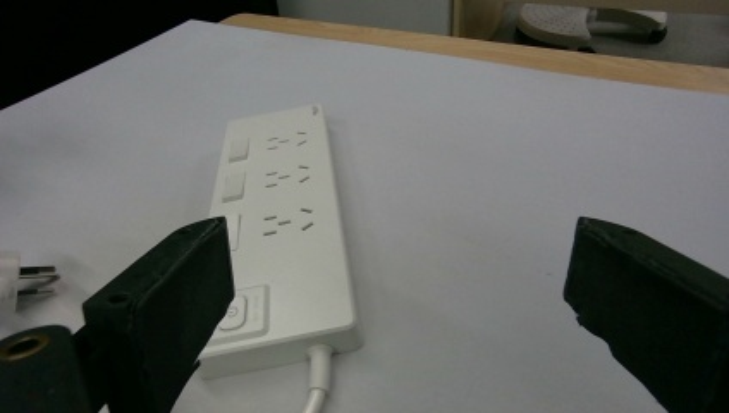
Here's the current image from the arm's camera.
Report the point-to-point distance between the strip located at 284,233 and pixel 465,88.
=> 240 mm
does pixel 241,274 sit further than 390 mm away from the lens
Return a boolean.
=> false
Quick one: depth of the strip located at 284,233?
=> 225 mm
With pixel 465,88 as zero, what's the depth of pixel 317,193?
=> -118 mm
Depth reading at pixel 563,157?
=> 279 mm
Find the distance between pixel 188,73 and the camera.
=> 469 mm
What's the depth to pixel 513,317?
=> 196 mm
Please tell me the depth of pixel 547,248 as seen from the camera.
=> 224 mm
